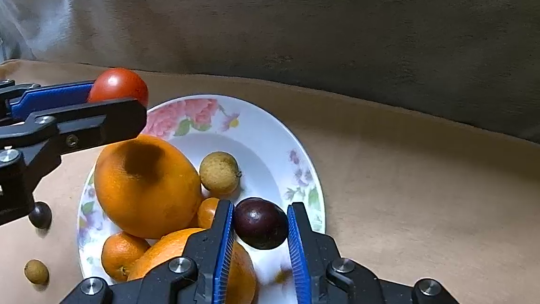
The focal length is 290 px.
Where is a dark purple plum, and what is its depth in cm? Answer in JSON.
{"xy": [260, 223], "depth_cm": 11.0}
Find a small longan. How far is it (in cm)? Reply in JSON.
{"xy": [36, 270], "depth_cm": 19.0}
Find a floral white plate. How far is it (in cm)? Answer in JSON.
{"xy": [279, 140], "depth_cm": 17.8}
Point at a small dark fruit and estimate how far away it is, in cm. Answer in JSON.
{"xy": [40, 214], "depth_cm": 21.7}
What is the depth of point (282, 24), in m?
0.155
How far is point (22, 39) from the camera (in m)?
0.326
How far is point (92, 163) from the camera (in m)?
0.243
